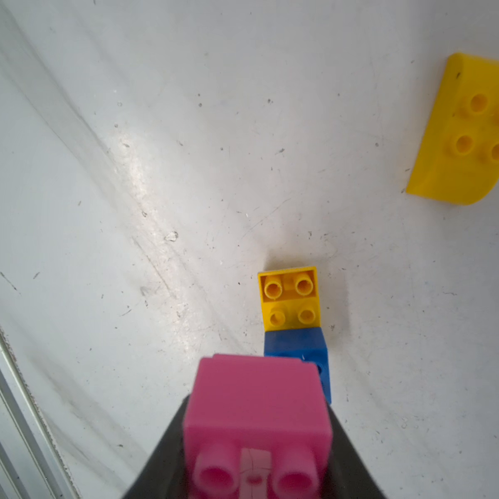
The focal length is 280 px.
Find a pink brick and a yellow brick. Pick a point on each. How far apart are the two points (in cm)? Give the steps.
Pink brick: at (255, 404), depth ≈ 6.9 cm
Yellow brick: at (485, 89), depth ≈ 12.5 cm
Gap across the image ≈ 14.6 cm
Depth gap = 12.5 − 6.9 = 5.6 cm
Total distance = √(gap across the image² + depth gap²) = √(14.6² + 5.6²) = 15.6 cm
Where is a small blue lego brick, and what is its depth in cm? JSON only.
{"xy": [297, 344], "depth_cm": 14.3}
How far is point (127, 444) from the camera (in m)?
0.206
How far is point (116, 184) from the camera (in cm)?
16.2
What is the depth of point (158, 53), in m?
0.145
